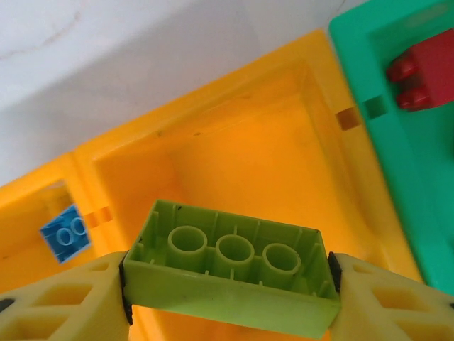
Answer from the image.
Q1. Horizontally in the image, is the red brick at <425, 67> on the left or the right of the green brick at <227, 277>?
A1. Right

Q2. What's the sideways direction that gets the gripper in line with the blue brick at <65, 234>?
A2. Left

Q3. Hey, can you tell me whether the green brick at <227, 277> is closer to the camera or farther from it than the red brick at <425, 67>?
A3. Closer

